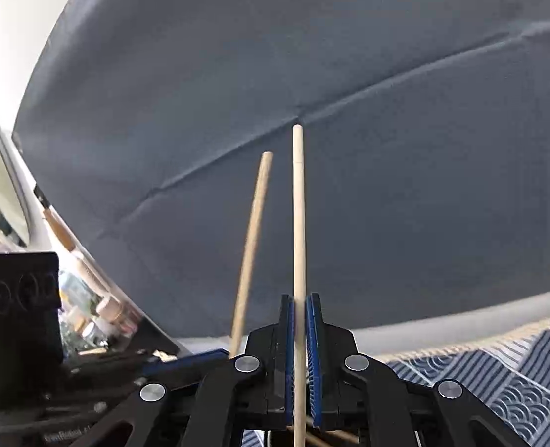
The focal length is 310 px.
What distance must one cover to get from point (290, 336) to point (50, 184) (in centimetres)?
62.2

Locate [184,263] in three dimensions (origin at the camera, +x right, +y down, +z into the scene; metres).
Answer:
(-0.140, 0.061, 0.456)

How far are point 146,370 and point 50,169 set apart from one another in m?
0.512

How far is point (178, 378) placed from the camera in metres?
0.131

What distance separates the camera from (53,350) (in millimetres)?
146

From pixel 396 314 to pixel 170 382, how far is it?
32.7cm

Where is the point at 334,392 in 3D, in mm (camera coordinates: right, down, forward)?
(15, 44, 70)

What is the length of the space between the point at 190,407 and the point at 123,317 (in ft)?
2.295

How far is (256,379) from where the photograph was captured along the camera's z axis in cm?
7.5

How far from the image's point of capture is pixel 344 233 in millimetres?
318

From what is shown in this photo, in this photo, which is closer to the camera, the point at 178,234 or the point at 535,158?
the point at 535,158

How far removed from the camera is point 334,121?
0.815 ft

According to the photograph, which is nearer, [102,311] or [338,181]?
[338,181]

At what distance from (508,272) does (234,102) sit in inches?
13.67

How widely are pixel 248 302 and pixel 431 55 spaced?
405 mm

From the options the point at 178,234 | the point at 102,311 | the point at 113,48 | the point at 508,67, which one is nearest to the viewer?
the point at 508,67

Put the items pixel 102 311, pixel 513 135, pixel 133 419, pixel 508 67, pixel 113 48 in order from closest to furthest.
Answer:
pixel 133 419 → pixel 508 67 → pixel 513 135 → pixel 113 48 → pixel 102 311

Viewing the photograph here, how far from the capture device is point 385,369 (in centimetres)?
7.3

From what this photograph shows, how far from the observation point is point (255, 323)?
497 millimetres

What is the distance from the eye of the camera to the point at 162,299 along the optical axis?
57.4 cm

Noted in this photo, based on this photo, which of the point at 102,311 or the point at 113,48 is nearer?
the point at 113,48

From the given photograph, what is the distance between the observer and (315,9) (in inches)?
7.71

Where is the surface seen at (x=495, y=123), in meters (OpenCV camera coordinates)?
(0.179, -0.083, 0.192)
